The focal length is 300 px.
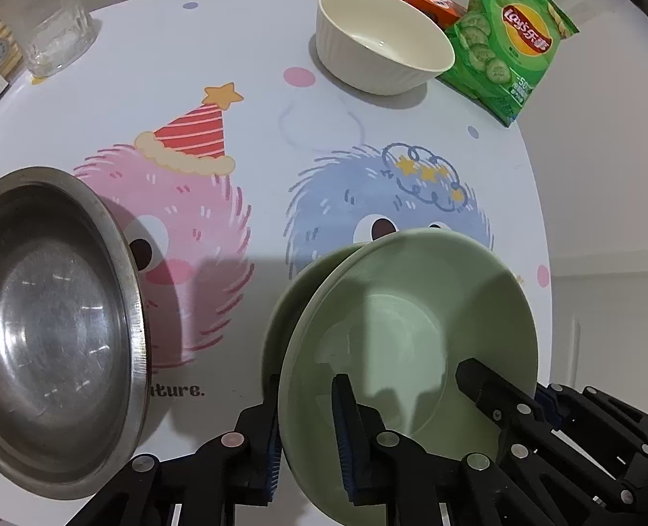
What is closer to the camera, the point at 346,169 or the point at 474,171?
the point at 346,169

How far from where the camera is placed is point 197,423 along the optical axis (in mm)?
150

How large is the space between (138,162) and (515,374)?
0.802 ft

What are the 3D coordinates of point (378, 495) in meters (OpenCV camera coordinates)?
(0.015, 0.059, 0.059)

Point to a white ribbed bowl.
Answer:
(381, 41)

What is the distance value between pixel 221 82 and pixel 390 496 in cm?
25.1

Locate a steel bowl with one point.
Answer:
(38, 325)

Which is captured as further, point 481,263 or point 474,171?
point 474,171

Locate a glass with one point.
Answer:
[52,32]

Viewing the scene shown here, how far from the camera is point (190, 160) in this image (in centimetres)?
17.1

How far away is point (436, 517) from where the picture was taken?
4.2 centimetres

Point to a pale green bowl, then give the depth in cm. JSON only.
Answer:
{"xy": [404, 316], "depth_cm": 14.1}

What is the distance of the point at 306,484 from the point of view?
0.08 m

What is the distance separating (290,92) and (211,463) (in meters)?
0.23

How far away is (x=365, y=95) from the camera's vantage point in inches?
8.51

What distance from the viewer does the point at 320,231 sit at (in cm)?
18.8

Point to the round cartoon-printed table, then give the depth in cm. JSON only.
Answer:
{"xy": [259, 113], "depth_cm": 18.8}

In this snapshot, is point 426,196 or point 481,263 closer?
point 481,263

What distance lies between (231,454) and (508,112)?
0.36 metres

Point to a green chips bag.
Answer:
(510, 41)

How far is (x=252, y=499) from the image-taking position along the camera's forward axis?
58 millimetres

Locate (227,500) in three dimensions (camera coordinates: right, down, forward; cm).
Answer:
(-2.2, 5.5, 5.0)

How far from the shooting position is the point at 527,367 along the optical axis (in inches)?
4.14
